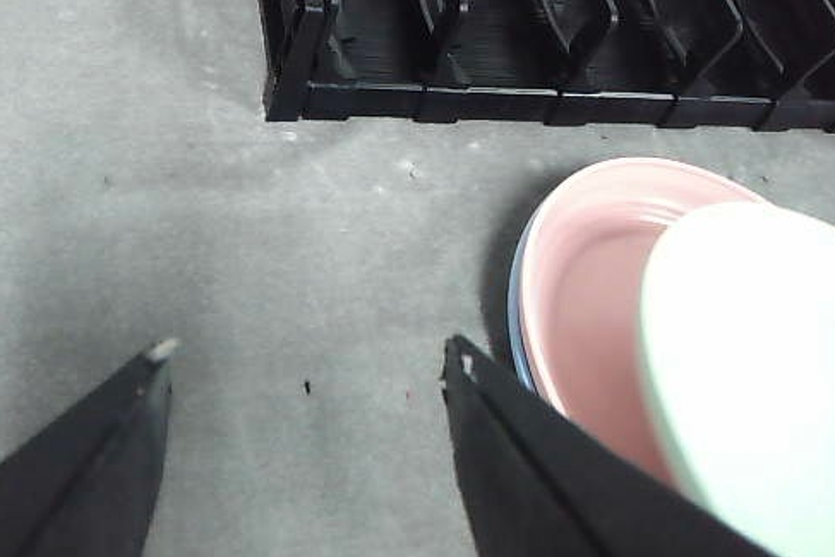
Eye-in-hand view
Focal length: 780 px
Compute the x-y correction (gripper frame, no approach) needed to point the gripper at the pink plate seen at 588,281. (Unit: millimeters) right by 134, down by 108
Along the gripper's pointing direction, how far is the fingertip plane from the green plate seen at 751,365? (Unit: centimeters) 15.8
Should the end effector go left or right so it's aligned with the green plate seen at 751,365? right
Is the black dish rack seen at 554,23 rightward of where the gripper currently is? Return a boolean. true
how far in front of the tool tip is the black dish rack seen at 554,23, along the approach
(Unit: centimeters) 33.1
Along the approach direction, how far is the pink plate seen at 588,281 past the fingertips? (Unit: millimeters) 230
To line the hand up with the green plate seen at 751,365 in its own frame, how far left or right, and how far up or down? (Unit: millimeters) right by 173, down by 107
